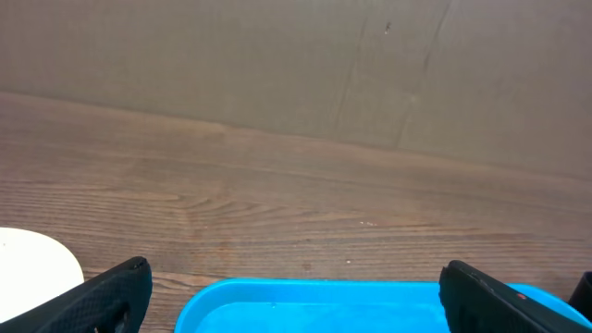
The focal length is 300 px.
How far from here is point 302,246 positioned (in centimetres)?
35.2

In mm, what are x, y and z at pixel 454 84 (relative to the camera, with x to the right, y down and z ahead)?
(326, -172, 618)

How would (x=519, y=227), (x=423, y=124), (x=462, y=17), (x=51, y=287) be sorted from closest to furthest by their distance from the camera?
(x=51, y=287), (x=519, y=227), (x=462, y=17), (x=423, y=124)

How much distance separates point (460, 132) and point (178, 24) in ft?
2.032

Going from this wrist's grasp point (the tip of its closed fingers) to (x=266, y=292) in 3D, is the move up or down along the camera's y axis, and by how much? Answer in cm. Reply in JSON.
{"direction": "down", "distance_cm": 8.0}

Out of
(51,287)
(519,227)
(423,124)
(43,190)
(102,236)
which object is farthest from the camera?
(423,124)

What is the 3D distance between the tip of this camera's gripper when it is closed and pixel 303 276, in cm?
23.3

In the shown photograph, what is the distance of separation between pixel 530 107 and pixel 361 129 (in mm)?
381

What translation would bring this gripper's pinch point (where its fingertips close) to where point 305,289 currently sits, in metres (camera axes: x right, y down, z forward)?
(0.009, 0.080, 0.187)

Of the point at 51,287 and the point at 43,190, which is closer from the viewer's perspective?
the point at 51,287

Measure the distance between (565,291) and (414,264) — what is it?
0.197 metres

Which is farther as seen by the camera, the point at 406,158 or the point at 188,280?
the point at 406,158

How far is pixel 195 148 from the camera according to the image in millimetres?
504

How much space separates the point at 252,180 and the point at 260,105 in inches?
8.32

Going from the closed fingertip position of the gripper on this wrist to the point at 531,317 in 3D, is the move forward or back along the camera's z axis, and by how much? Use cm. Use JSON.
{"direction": "back", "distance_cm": 3.4}

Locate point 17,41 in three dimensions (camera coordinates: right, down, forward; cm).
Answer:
(-49.0, -22.2, 52.2)

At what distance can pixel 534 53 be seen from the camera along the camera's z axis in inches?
23.63

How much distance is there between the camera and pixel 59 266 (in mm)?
252

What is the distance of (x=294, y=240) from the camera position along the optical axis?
0.359 metres

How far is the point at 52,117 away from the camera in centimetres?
50.3

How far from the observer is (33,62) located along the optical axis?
53.9 cm

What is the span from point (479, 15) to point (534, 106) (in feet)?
0.839

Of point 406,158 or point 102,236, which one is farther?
point 406,158

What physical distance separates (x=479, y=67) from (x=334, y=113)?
1.011ft

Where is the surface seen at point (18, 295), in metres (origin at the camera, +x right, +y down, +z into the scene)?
(-0.218, 0.100, 0.234)

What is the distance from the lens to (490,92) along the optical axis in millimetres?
633

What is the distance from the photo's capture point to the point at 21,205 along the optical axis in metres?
0.322
